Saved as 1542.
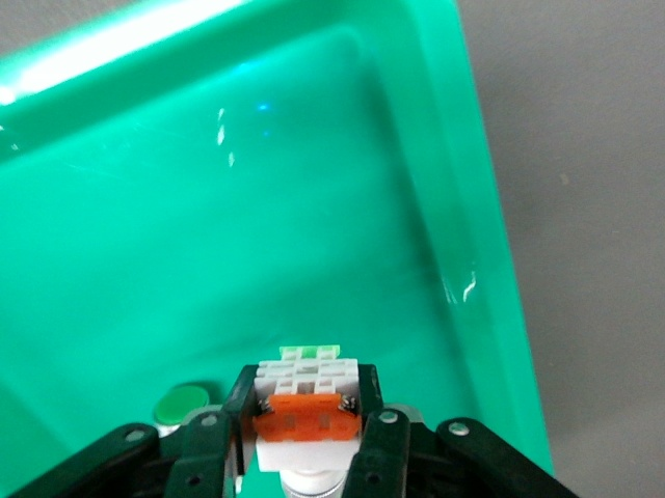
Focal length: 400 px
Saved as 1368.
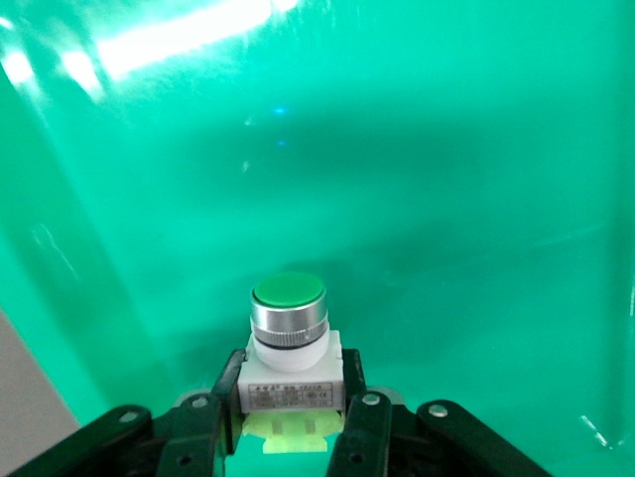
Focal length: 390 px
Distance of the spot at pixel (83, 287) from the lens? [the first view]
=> 17.8cm
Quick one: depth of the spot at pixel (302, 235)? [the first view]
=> 18.3cm
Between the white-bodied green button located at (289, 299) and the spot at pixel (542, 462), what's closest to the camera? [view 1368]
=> the white-bodied green button located at (289, 299)
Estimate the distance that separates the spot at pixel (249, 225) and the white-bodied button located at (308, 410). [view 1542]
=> 8.4cm
